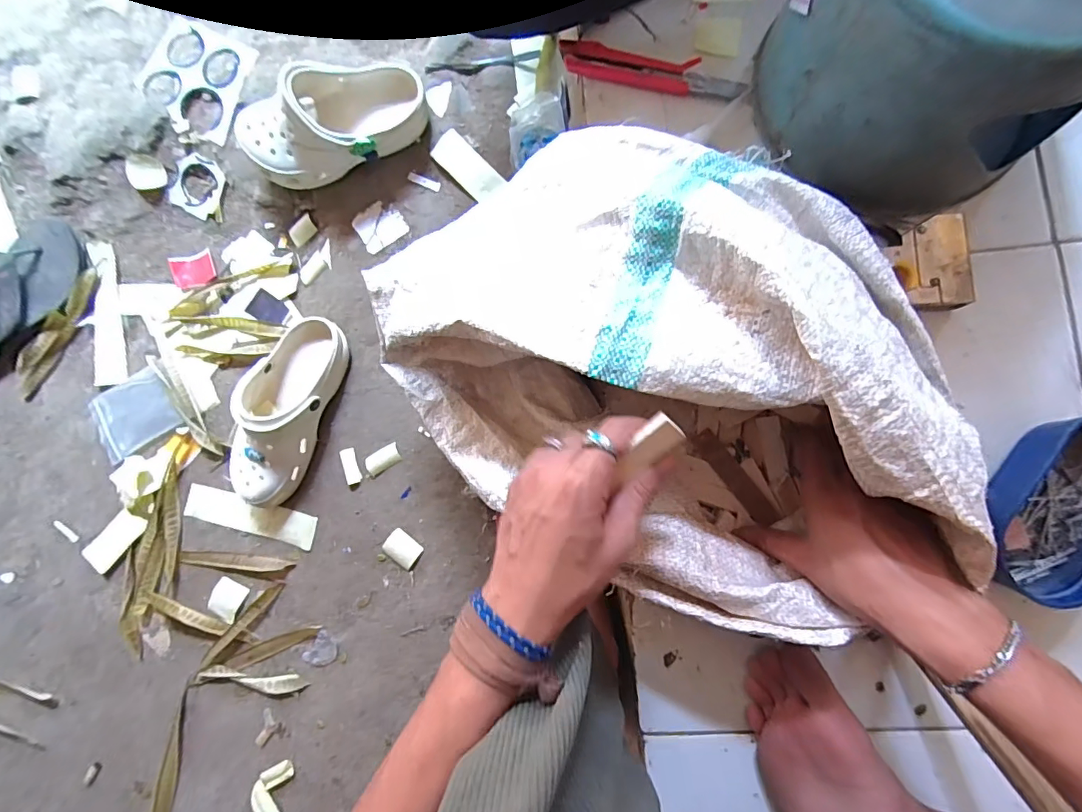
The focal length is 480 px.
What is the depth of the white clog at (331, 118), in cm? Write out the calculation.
Edge pixels: (246, 155), (418, 73)
Physical size parallel to the image plane: about 22.9 cm
Size in the image = sqrt((418 - 246)^2 + (155 - 73)^2) = 191 px
Distance = focal length * physical size / size in the image = 480 * 22.9 / 191 = 57.5 cm
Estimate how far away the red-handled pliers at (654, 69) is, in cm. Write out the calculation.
Edge pixels: (563, 58), (747, 84)
Physical size parallel to the image plane: about 18.2 cm
Size in the image = sqrt((747 - 563)^2 + (84 - 58)^2) = 186 px
Distance = focal length * physical size / size in the image = 480 * 18.2 / 186 = 47.0 cm
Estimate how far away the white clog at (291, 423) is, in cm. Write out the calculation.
Edge pixels: (320, 316), (245, 502)
Physical size parallel to the image plane: about 24.8 cm
Size in the image = sqrt((320 - 245)^2 + (502 - 316)^2) = 201 px
Distance = focal length * physical size / size in the image = 480 * 24.8 / 201 = 59.2 cm
